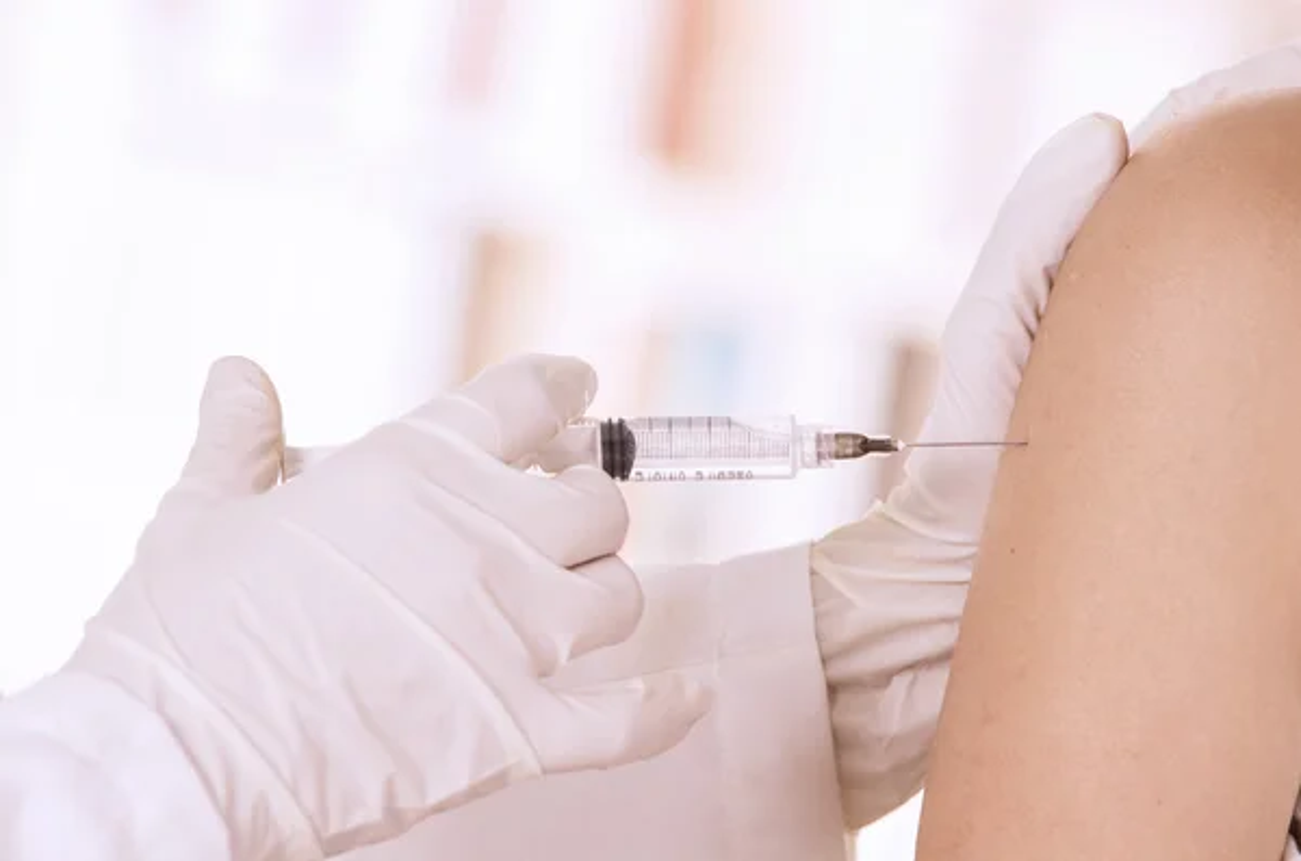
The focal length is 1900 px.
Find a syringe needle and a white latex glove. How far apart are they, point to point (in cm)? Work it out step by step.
Syringe needle: at (898, 445), depth ≈ 45.9 cm
White latex glove: at (944, 486), depth ≈ 51.7 cm
Difference in the image plane ≈ 2.3 cm
Depth difference = 51.7 − 45.9 = 5.8 cm
Straight-line distance = √(difference in the image plane² + depth difference²) = √(2.3² + 5.8²) = 6.2 cm
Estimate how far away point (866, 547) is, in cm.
54.0
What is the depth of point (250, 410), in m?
0.480
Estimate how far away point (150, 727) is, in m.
0.415
